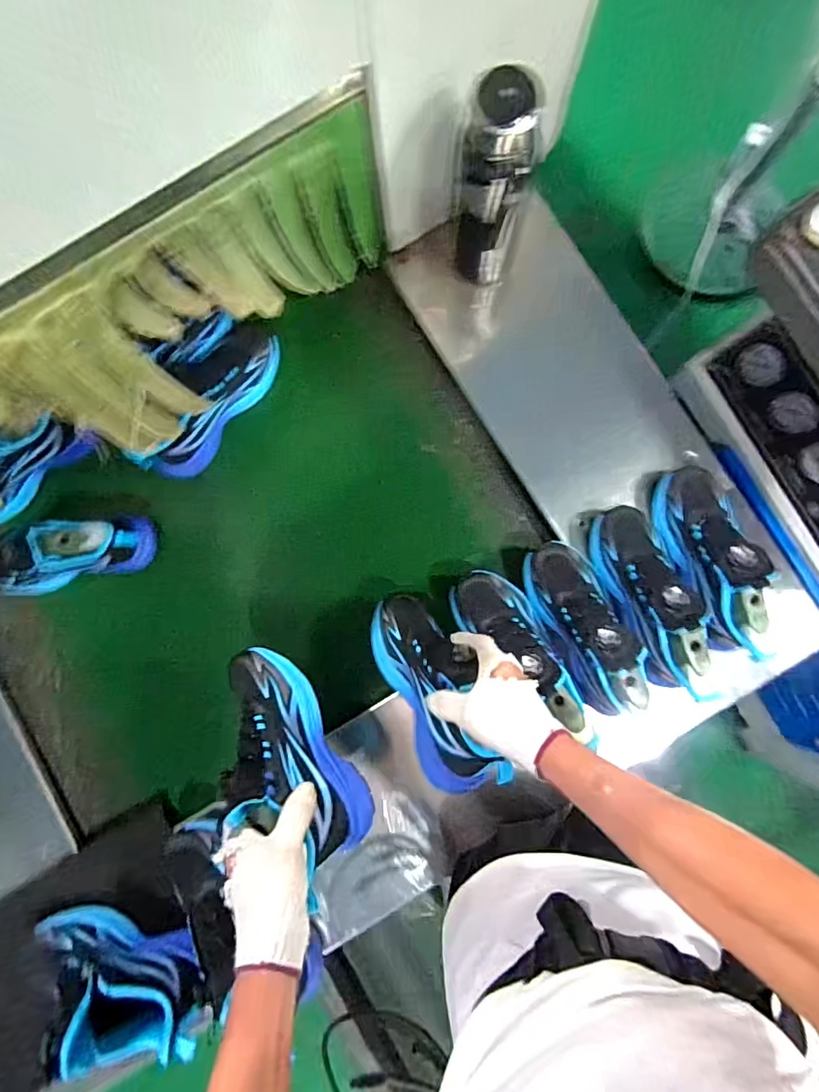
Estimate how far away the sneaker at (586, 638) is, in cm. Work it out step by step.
Edges: (541, 546), (637, 711)
True span parallel to the image plane ≈ 23.0 cm
Span in the image = √((637 - 541)² + (711 - 546)²) = 191 px
Focal length ≈ 490 px
Distance from the camera = focal length · true span / span in the image = 490 · 23.0 / 191 = 59.0 cm
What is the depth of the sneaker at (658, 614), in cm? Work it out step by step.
Edges: (599, 511), (715, 696)
True span parallel to the image plane ≈ 26.0 cm
Span in the image = √((715 - 599)² + (696 - 511)²) = 218 px
Distance from the camera = focal length · true span / span in the image = 490 · 26.0 / 218 = 58.4 cm
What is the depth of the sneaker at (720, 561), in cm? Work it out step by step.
Edges: (651, 488), (765, 654)
True span parallel to the image plane ≈ 24.2 cm
Span in the image = √((765 - 651)² + (654 - 488)²) = 201 px
Distance from the camera = focal length · true span / span in the image = 490 · 24.2 / 201 = 59.0 cm
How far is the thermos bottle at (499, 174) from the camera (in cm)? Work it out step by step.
Edges: (507, 64), (485, 285)
True span parallel to the image plane ≈ 26.3 cm
Span in the image = √((507 - 485)² + (285 - 64)²) = 222 px
Distance from the camera = focal length · true span / span in the image = 490 · 26.3 / 222 = 58.0 cm
